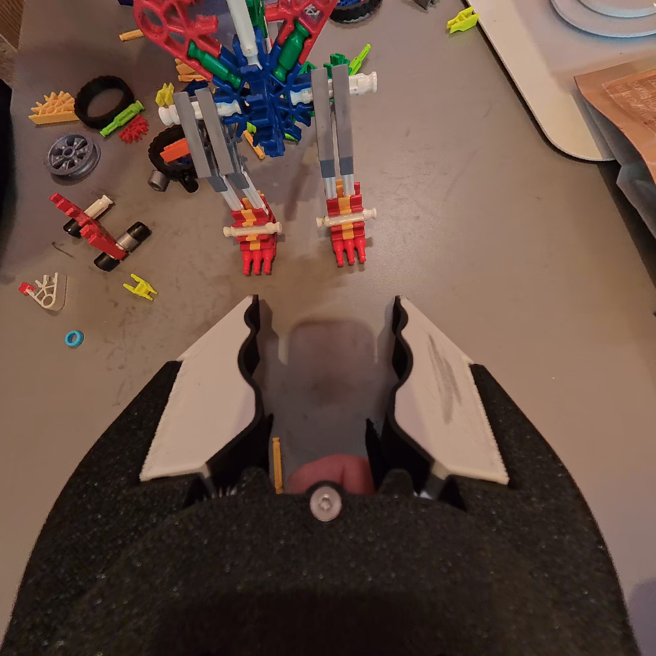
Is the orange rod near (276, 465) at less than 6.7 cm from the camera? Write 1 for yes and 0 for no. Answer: 0
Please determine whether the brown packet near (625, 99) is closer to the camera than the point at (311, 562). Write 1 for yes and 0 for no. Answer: 0
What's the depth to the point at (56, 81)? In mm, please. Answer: The camera is 229 mm from the point at (56, 81).
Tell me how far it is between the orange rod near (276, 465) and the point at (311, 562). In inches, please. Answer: About 4.0 in, straight-line.
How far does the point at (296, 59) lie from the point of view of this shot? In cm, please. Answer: The point at (296, 59) sits about 9.6 cm away.
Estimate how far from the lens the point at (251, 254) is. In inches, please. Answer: 6.4 in, roughly.
